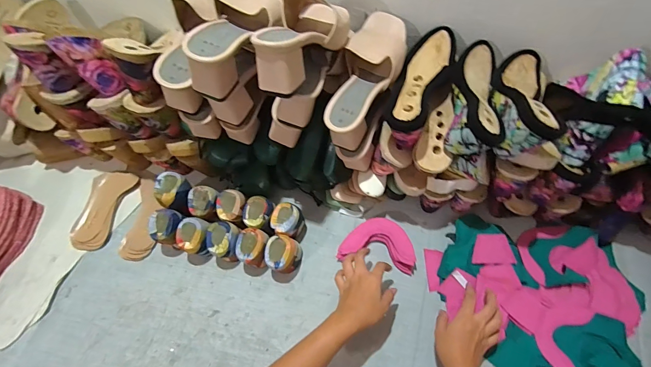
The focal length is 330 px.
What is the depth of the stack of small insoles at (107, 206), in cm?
64.3
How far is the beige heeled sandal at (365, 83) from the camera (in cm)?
52.6
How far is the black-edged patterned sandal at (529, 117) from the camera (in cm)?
49.9
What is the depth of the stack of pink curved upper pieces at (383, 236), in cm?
62.3
